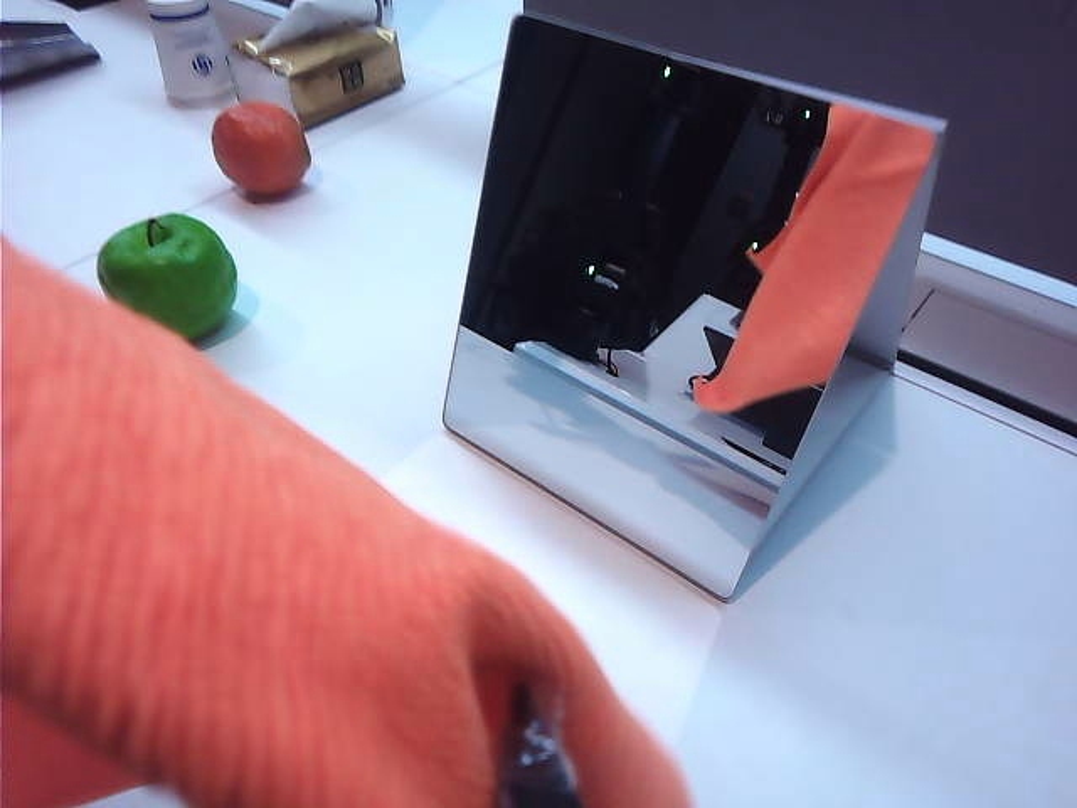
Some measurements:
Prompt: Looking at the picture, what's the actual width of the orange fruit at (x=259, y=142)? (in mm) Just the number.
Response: 70

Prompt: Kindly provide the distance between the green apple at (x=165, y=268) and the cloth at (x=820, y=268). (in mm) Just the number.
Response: 379

